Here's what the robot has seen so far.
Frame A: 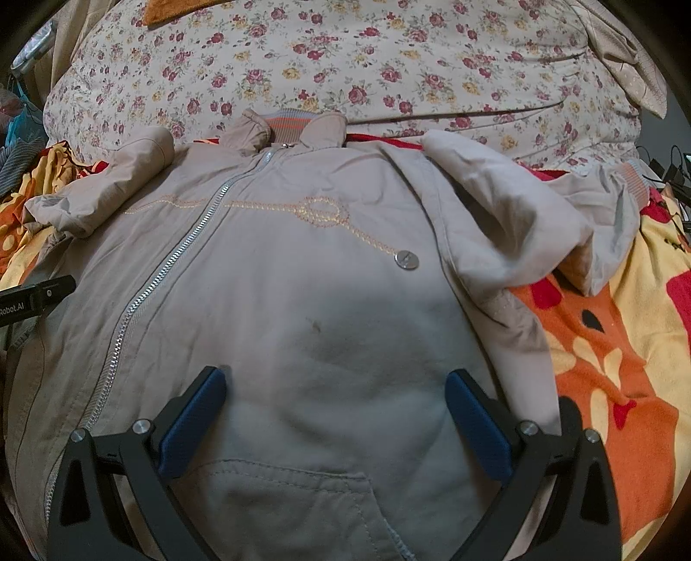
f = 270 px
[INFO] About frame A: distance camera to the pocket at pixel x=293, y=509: 7.0 cm
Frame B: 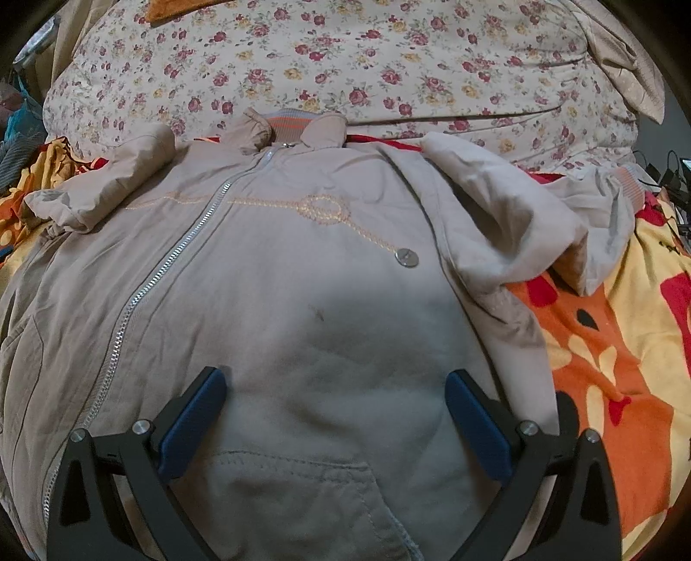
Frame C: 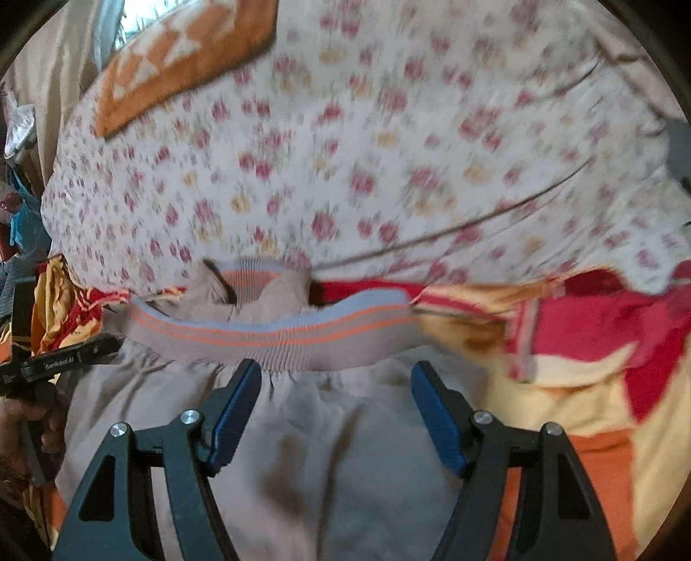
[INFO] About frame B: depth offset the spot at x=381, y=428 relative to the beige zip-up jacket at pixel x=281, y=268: -5.2 cm
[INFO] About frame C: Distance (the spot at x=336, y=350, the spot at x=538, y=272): 24.8 cm
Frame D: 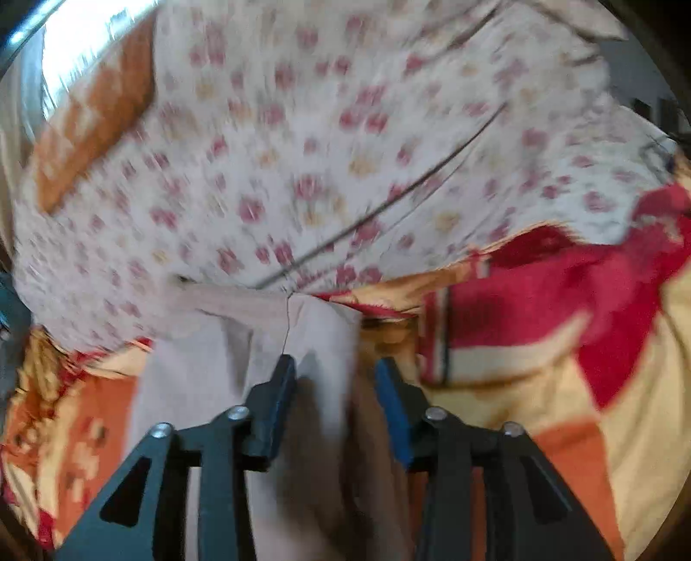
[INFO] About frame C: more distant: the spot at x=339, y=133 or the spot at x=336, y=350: the spot at x=339, y=133
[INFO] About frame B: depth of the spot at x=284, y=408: 9.5 cm
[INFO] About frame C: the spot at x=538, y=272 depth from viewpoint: 23.8 cm
